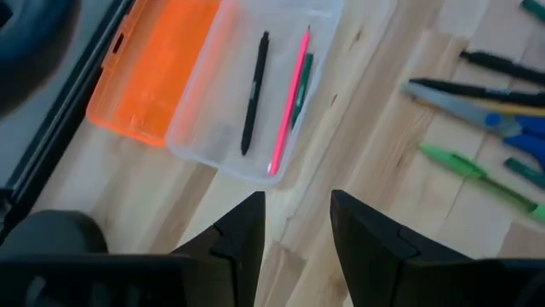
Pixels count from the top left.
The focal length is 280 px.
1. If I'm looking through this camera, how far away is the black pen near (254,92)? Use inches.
12 in.
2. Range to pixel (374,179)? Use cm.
26 cm.
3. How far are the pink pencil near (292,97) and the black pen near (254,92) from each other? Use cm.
4 cm.
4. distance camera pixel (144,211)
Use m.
0.32 m.
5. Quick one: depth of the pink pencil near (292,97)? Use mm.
293 mm.
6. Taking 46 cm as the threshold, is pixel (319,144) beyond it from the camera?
No.
